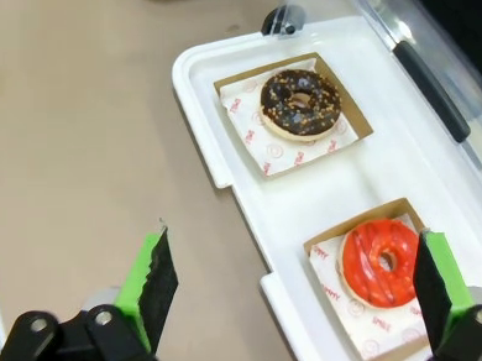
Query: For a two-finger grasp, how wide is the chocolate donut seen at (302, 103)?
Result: 9.2 centimeters.
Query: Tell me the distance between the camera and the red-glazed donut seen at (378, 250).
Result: 41.9 centimeters.
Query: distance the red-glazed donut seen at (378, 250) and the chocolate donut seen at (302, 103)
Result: 18.5 centimeters.
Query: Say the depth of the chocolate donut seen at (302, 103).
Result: 50.6 centimeters.
